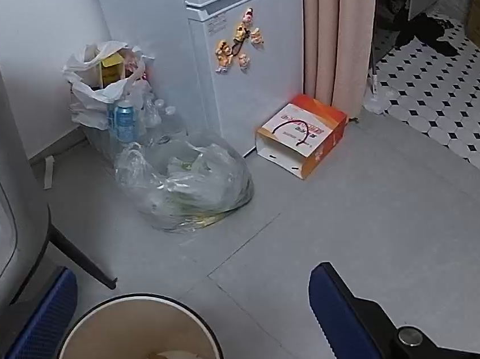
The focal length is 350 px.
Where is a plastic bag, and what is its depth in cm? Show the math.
Pixel: (183, 182)
Endpoints: (125, 192), (249, 173)
Apparent size = sqrt((249 - 125)^2 + (192 - 173)^2) = 125 px
True size ≈ 35.4 cm
Distance from the camera = focal length * true size / apparent size = 350 * 35.4 / 125 = 99.1 cm
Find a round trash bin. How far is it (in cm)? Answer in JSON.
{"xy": [114, 338], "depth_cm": 53.3}
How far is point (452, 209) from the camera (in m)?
0.898
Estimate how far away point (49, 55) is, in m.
1.123
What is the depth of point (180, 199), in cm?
95.2
